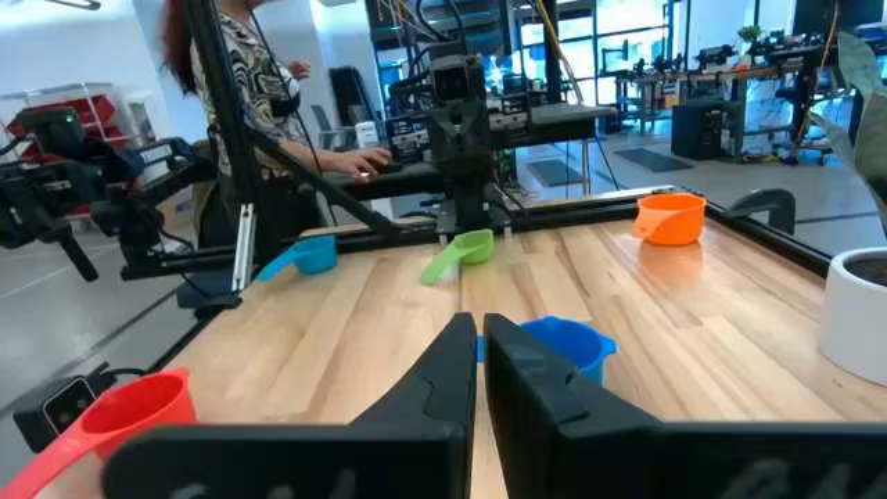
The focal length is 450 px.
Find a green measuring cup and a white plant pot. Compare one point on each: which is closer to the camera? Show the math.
Green measuring cup: pixel (469, 250), depth ≈ 62.8 cm
White plant pot: pixel (854, 313), depth ≈ 32.8 cm
Comparison: 32.8 < 62.8
Answer: white plant pot
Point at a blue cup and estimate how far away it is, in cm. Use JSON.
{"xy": [571, 337], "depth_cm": 36.9}
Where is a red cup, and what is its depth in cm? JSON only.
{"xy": [148, 402], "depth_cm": 37.4}
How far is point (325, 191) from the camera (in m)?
0.74
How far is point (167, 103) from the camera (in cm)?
494.9
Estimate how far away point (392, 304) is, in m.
0.56
